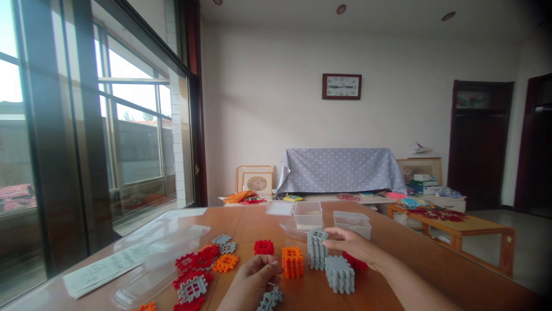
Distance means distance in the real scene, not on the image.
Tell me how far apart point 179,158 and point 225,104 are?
3.417 feet

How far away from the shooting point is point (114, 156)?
90.95 inches

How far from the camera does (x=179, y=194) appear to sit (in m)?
1.613

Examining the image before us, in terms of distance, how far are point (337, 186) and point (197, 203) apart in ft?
5.591

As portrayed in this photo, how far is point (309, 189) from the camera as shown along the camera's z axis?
165.1cm

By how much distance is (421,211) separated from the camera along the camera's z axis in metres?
1.374

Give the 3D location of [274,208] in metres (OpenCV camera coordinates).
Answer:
(-0.011, 0.269, 0.574)

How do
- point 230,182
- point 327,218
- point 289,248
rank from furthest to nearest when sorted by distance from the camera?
point 230,182, point 327,218, point 289,248

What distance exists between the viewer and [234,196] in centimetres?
162.9

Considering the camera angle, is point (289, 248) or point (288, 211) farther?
point (288, 211)

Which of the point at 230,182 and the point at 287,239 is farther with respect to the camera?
the point at 230,182

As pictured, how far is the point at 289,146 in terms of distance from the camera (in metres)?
2.058

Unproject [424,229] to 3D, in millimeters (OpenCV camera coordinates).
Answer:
(1828, 1161, 1723)

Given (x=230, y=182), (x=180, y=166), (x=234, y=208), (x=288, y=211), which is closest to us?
(x=288, y=211)

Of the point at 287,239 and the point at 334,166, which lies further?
the point at 334,166

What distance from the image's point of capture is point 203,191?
64.35 inches

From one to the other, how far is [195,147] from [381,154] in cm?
223.1

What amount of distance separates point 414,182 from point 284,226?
2383mm

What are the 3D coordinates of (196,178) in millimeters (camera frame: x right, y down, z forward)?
(-899, 275, 1534)

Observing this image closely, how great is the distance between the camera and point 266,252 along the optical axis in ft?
1.293

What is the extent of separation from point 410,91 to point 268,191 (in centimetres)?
249.3

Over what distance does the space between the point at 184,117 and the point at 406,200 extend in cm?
259.4

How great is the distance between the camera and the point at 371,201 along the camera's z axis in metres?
1.676
